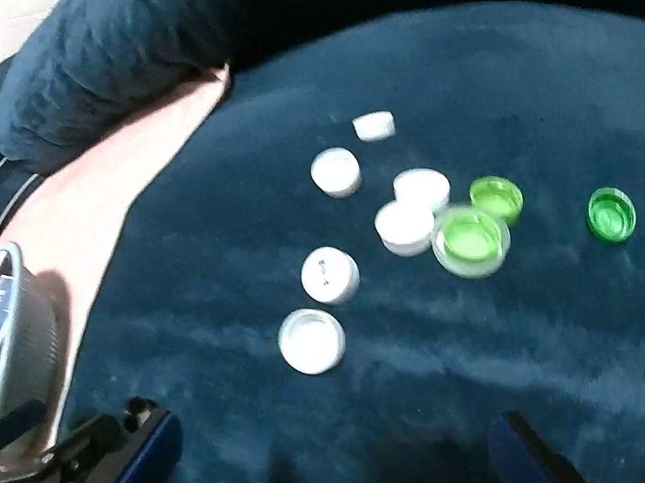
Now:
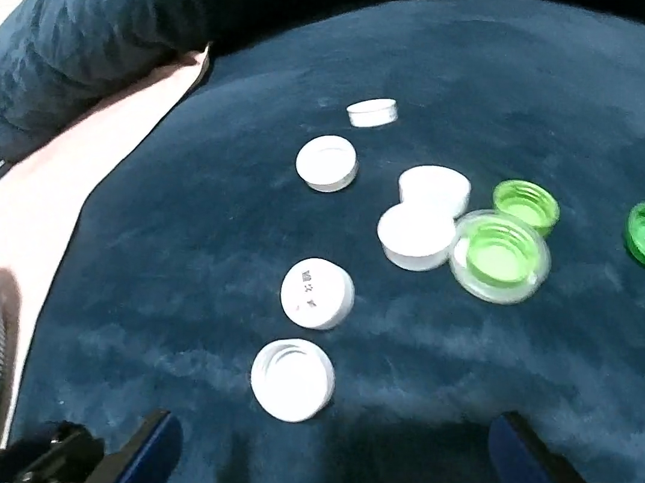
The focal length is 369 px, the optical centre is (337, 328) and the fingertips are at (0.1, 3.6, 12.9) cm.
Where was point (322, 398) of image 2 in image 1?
[335, 354]
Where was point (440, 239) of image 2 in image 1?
[424, 229]
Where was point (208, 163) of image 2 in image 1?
[236, 173]
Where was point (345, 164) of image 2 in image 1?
[351, 173]
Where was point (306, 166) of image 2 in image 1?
[319, 175]
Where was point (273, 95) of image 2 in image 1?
[290, 110]
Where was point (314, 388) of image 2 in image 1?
[328, 347]
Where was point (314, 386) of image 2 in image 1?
[328, 345]
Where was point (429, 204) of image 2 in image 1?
[416, 202]
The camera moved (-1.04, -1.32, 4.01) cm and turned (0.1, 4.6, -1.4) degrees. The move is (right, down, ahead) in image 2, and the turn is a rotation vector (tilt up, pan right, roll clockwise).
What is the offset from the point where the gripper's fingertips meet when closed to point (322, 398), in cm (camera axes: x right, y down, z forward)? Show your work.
Match in image 1: (335, 354)
Lens distortion: small
Corrected for the turn = (335, 354) rotated by (-0.1, -4.6, 1.4) degrees = (305, 354)
Parallax in y = 354 - 398 = -44 px
Pixels from centre = 354 - 328 = 26 px
Depth = (focal length · move down - pixels from centre · move ahead) / parallax = (369 · (-1.32) - 26 · 4.01) / (-44) = (-487.08 - 104.26) / (-44) = -591.34 / (-44) = 13.4 cm
Right of the camera = (x - centre x) · depth / focal length = (322 - 337) · 13.4 / 369 = -0.5 cm
Down from the camera = (y - centre y) · depth / focal length = (398 - 328) · 13.4 / 369 = 2.5 cm
From the fingertips = (right, down, depth) - fingertips = (-0.5, 2.5, 13.4) - (0.1, 3.6, 12.9) = (-0.6, -1.1, 0.5) cm
Between the fingers? maybe
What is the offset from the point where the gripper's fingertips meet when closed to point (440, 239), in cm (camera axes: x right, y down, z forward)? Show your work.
Match in image 1: (424, 229)
Lens distortion: small
Corrected for the turn = (424, 229) rotated by (-0.1, -4.6, 1.4) degrees = (396, 233)
Parallax in x = 396 - 440 = -44 px
Pixels from centre = 396 - 337 = 59 px
Depth = (focal length · move right - pixels from centre · move ahead) / parallax = (369 · (-1.04) - 59 · 4.01) / (-44) = (-383.76 - 236.59) / (-44) = -620.35 / (-44) = 14.1 cm
Right of the camera ≈ 4.2 cm
Down from the camera ≈ -3.6 cm
From the fingertips = (right, down, depth) - fingertips = (4.2, -3.6, 14.1) - (0.1, 3.6, 12.9) = (4.1, -7.2, 1.2) cm
Between the fingers? no
